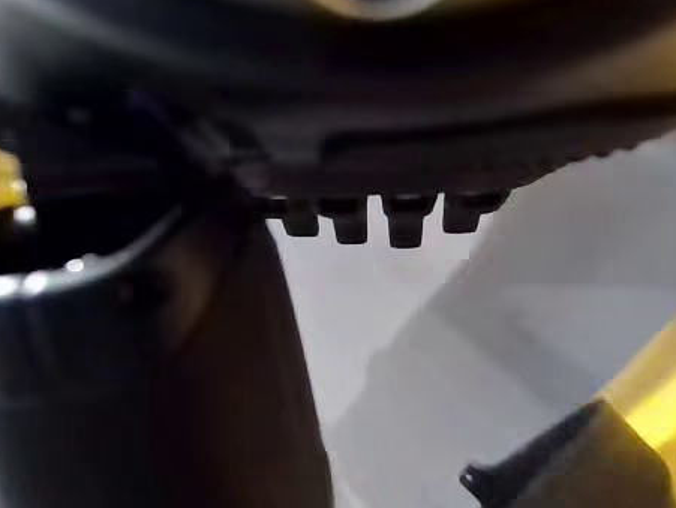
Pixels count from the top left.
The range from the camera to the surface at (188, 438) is 6.0 centimetres.
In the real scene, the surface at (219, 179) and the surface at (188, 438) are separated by 3.6 centimetres, point to point.
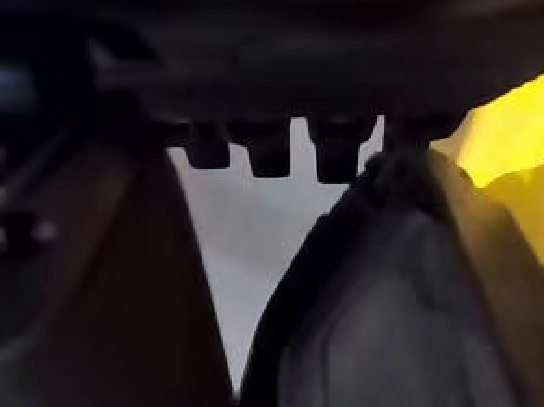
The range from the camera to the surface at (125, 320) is 6.2 centimetres.
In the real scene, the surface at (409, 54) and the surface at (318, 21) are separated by 1.3 centimetres, point to point.
